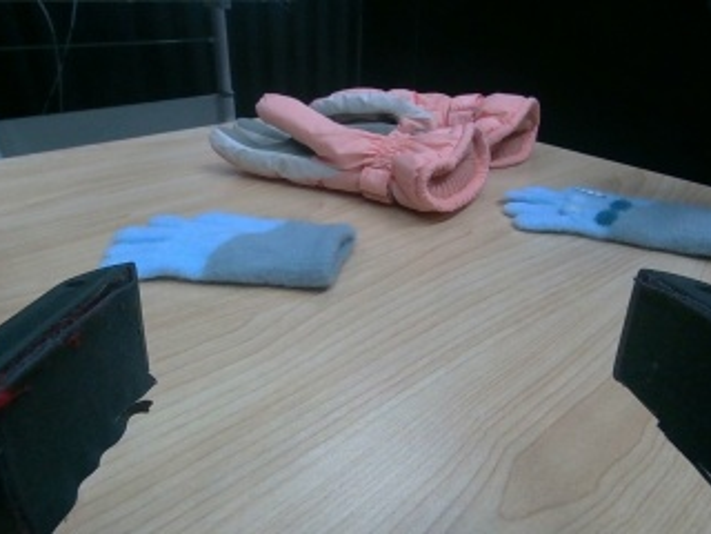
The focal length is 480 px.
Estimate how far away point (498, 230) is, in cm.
30.9
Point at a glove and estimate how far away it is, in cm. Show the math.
Location: (218, 248)
Edges: (115, 242), (348, 255)
Apparent size = √((348 - 115)² + (255 - 242)²) = 233 px
Actual size ≈ 13.5 cm
Distance from the camera = focal length × actual size / apparent size = 480 × 13.5 / 233 = 27.8 cm
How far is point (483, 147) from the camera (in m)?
0.36
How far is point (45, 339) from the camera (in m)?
0.07
